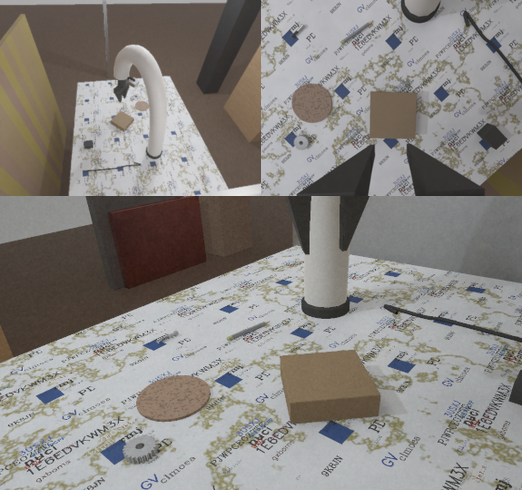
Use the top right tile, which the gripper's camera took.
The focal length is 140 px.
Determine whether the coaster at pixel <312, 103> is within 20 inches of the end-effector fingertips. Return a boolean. True
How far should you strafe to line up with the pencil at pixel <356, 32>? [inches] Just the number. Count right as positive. -3.1
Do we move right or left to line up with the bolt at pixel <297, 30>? left
